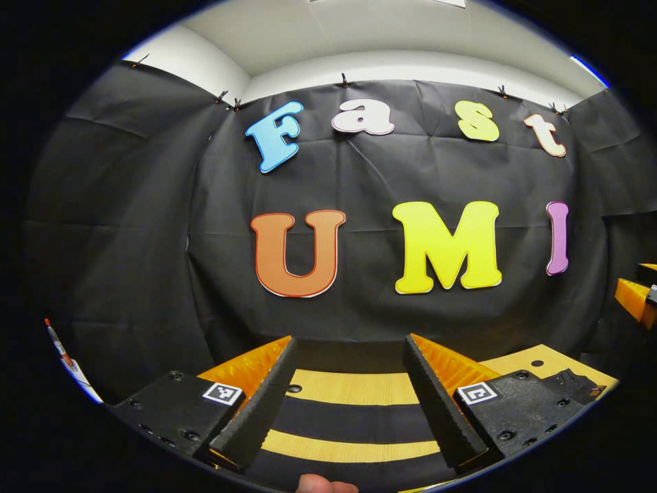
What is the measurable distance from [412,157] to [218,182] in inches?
28.98

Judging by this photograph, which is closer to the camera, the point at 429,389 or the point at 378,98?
the point at 429,389

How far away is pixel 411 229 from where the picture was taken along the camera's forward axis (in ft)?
1.99

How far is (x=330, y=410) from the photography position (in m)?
0.41

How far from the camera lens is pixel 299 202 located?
0.70m

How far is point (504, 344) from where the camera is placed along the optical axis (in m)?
0.48

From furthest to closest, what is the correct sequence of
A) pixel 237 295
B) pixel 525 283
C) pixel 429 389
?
pixel 237 295, pixel 525 283, pixel 429 389

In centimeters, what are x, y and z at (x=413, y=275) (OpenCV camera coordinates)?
(24.5, 9.6, 59.2)

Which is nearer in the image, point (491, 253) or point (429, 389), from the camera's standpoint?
point (429, 389)

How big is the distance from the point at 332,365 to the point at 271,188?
72.1 centimetres

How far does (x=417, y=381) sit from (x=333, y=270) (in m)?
0.57

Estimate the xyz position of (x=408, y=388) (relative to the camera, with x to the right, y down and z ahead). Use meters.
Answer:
(0.226, 0.488, 0.496)

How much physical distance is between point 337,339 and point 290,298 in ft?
0.69

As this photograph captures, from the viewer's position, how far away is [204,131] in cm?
79.4

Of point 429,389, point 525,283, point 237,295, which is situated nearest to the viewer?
point 429,389

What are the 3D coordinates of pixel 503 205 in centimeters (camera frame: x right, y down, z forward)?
(54.4, -15.3, 51.8)

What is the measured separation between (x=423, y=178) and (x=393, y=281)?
1.270ft

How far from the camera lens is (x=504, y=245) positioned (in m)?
0.51

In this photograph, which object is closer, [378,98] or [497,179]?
[497,179]

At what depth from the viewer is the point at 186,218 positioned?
0.76 meters

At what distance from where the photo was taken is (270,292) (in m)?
0.69

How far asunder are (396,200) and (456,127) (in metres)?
0.43

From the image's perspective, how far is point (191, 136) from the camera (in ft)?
2.41
